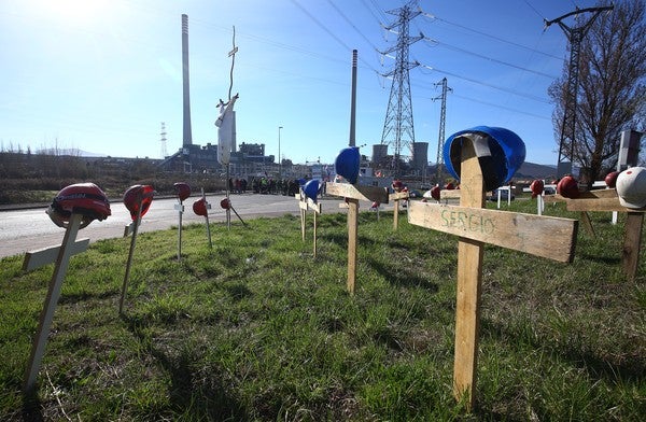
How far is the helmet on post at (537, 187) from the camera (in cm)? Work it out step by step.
Edge pixels: (536, 179), (536, 196)
Real span ≈ 32.6 cm
Apparent span = 196 − 179 = 17 px
Focal length ≈ 360 px
Distance = focal length × real span ÷ apparent span = 360 × 32.6 ÷ 17 = 690.4 cm
